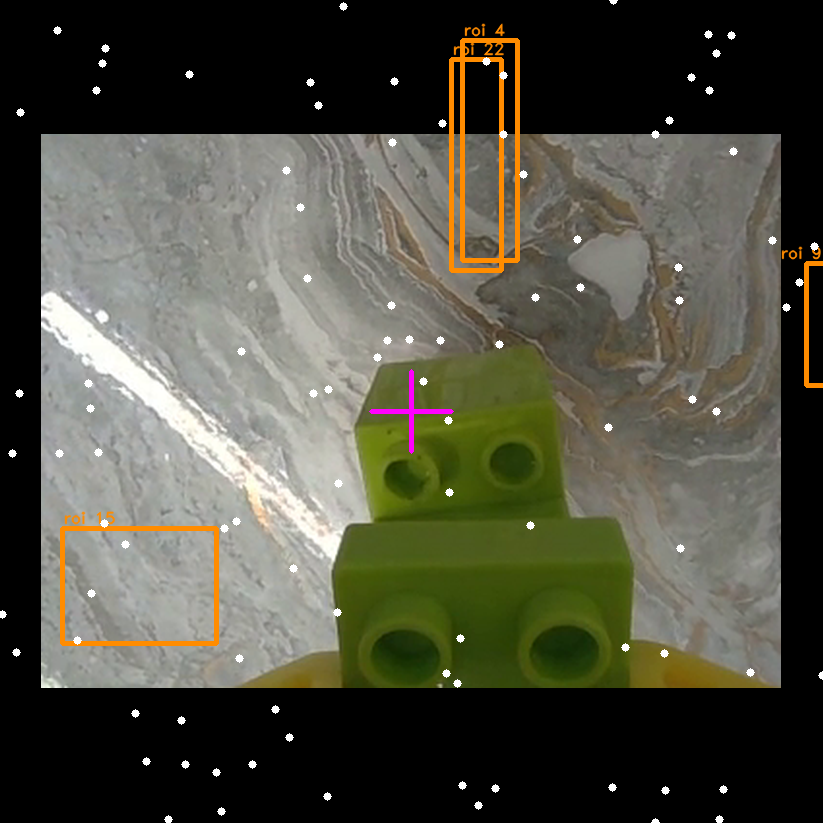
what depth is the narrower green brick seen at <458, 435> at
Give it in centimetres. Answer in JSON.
{"result_cm": 10.3}
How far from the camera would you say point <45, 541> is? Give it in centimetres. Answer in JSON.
{"result_cm": 21.7}
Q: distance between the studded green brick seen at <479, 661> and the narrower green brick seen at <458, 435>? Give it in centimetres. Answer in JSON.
{"result_cm": 3.3}
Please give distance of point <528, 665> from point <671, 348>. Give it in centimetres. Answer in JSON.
{"result_cm": 13.2}
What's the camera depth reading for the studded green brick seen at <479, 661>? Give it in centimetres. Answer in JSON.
{"result_cm": 7.9}
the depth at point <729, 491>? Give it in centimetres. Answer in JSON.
{"result_cm": 19.8}
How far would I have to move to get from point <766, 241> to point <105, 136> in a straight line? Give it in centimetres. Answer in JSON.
{"result_cm": 15.9}
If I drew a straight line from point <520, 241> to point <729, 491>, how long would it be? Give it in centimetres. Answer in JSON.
{"result_cm": 8.8}
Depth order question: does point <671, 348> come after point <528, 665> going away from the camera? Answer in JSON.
{"result": true}
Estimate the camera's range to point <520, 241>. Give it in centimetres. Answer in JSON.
{"result_cm": 18.2}
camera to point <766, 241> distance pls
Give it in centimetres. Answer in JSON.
{"result_cm": 17.7}
